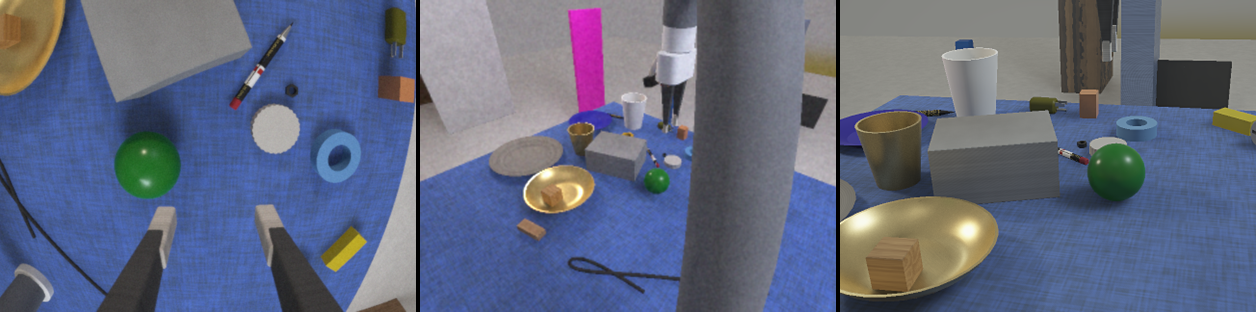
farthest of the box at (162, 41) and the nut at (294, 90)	The nut
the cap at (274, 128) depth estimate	23.5 cm
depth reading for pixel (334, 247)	29.3 cm
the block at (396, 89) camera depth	19.6 cm
